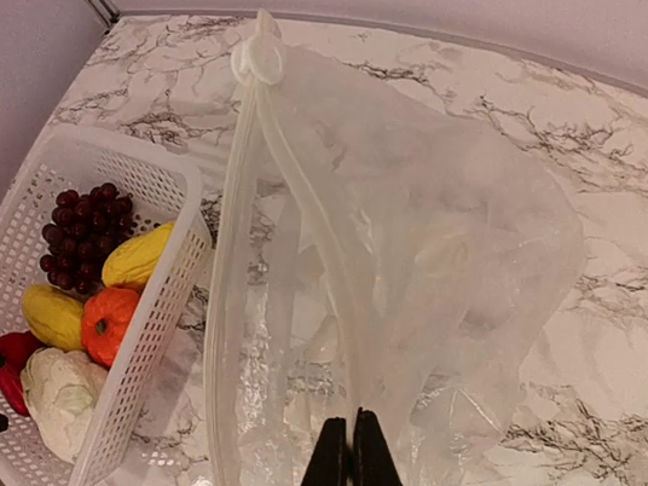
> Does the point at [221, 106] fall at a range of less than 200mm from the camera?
nope
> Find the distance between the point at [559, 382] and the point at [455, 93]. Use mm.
302mm
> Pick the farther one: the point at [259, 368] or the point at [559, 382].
the point at [259, 368]
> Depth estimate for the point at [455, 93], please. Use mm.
407mm
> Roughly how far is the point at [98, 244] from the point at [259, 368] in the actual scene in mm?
212mm
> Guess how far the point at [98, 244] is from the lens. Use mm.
398mm
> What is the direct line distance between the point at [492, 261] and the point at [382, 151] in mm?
162mm
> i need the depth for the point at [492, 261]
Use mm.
361mm
